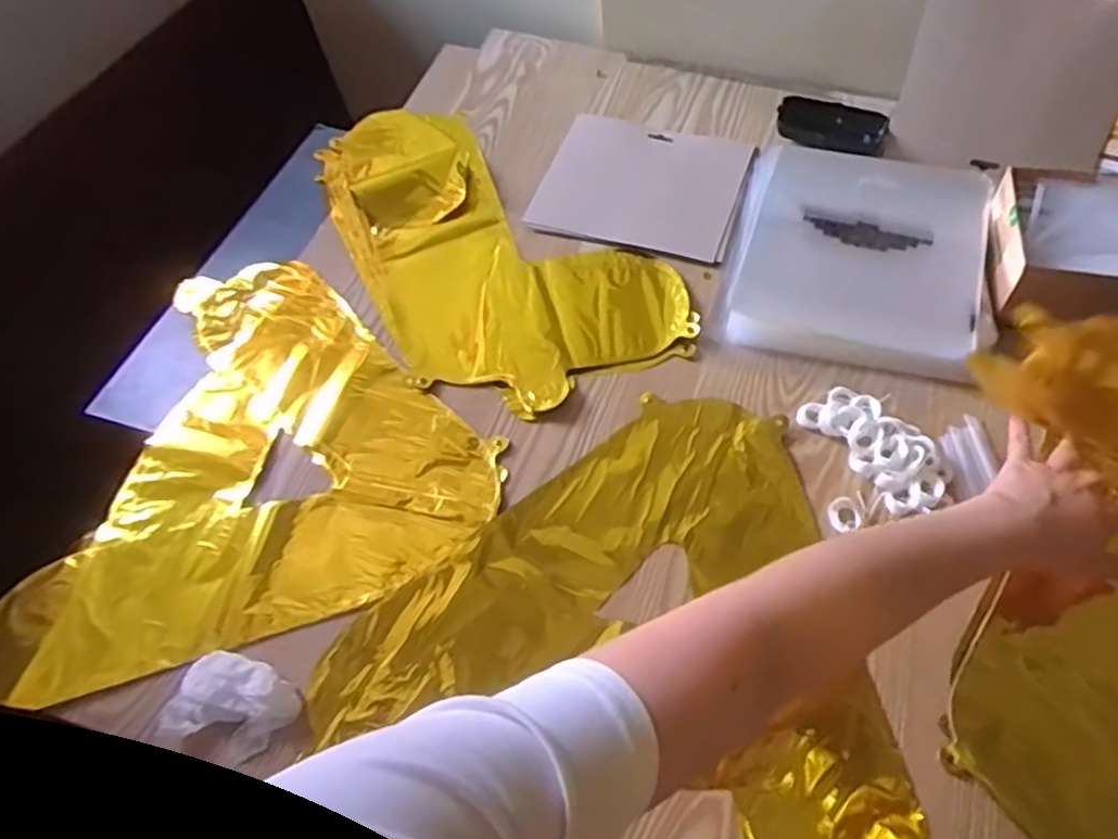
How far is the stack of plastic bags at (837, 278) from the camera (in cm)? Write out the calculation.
Edge pixels: (734, 240), (984, 282)
True size ≈ 22.7 cm
Apparent size = √((984 - 734)² + (282 - 240)²) = 254 px
Focal length ≈ 740 px
Depth = focal length · true size / apparent size = 740 · 22.7 / 254 = 66.1 cm
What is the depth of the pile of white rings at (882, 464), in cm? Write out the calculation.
Edge pixels: (845, 387), (892, 519)
True size ≈ 10.8 cm
Apparent size = √((892 - 845)² + (519 - 387)²) = 140 px
Depth = focal length · true size / apparent size = 740 · 10.8 / 140 = 57.1 cm
